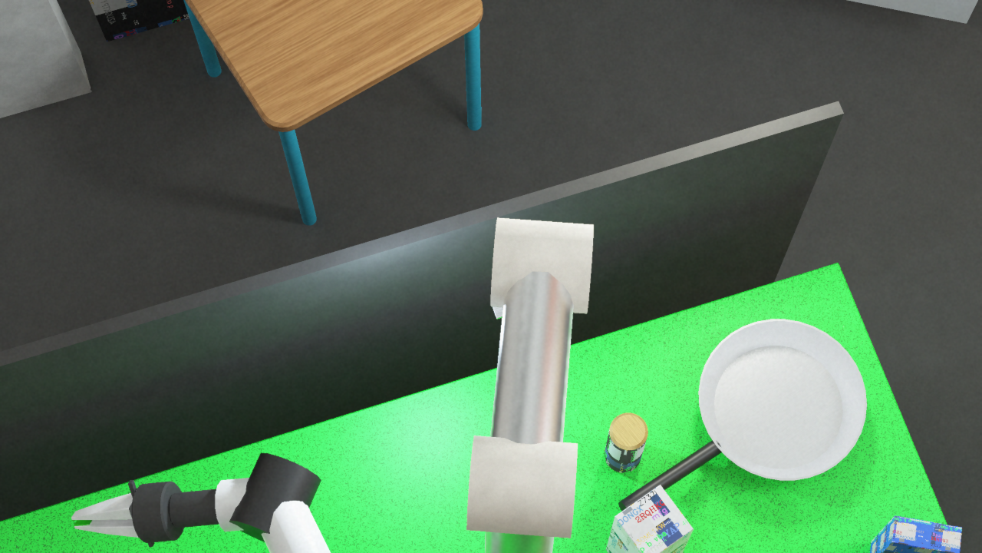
(1) What's the distance from my viewpoint to the can at pixel (625,442) (m)? Use a full sentence.
Solution: The distance between the lens and the can at pixel (625,442) is 2.47 meters.
(2) What's the distance from my viewpoint to the pan at pixel (775,404) (m)? Use a full sentence.
Solution: The distance between the lens and the pan at pixel (775,404) is 2.62 meters.
(3) What's the distance from my viewpoint to the spot at (874,544) (m)? Use a full sentence.
Solution: The distance between the lens and the spot at (874,544) is 2.52 meters.
(4) What's the distance from my viewpoint to the spot at (734,415) (m)? Use a full sentence.
Solution: The distance between the lens and the spot at (734,415) is 2.62 meters.
